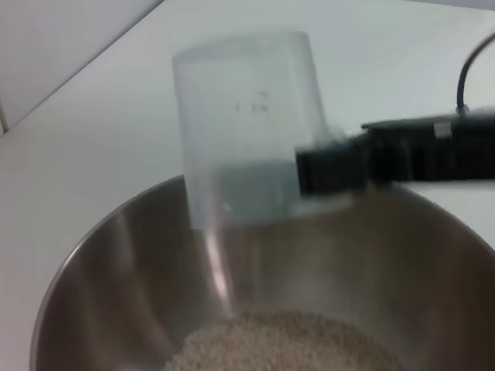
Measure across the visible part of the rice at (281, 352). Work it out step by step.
Physical span: about 11.9 cm
Opposite edges: (179, 352), (387, 352)
Span in pixels = 387 - 179 = 208 px
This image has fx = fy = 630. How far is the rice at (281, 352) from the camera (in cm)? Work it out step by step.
Distance from the camera = focal length * physical span / span in pixels = 630 * 11.9 / 208 = 36.0 cm
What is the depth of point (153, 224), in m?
0.356
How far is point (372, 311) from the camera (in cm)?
37.5
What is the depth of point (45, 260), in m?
0.438
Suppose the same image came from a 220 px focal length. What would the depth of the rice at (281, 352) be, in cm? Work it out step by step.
Distance from the camera = focal length * physical span / span in pixels = 220 * 11.9 / 208 = 12.6 cm
